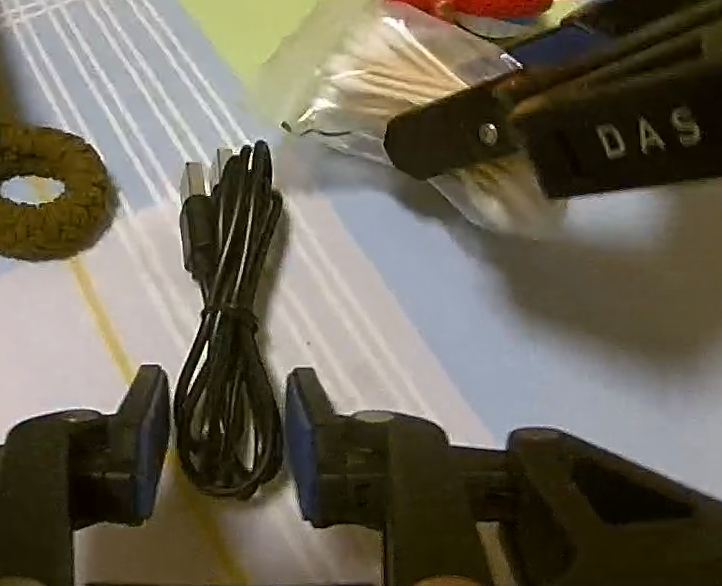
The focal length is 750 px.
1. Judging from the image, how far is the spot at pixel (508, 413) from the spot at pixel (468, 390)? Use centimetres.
Close to 1.3 centimetres.
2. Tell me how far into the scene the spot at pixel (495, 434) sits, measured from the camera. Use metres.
Its depth is about 0.197 metres.
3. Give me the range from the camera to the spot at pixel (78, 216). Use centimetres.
19.4 centimetres.
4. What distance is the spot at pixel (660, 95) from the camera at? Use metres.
0.106 metres.
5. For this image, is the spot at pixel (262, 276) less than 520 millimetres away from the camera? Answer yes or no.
yes
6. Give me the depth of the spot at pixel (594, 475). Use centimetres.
It's roughly 9.2 centimetres from the lens.
